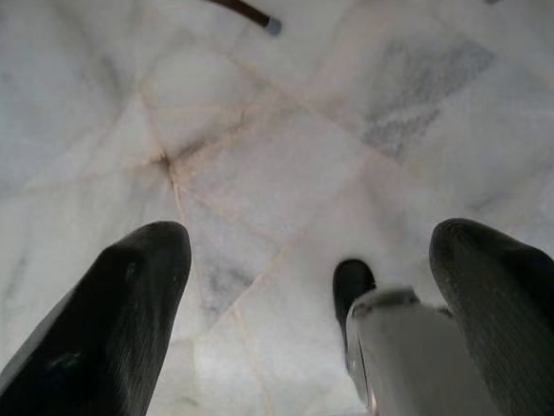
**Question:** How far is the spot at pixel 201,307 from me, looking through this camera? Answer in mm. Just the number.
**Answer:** 663

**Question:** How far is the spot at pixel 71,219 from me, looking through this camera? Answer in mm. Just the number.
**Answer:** 709

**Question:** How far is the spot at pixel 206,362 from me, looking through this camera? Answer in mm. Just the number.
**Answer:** 655

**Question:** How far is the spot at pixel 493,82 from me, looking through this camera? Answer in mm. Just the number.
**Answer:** 643

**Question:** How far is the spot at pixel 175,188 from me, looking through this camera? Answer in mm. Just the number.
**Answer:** 688

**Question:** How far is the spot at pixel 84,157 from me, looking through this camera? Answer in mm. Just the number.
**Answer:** 718

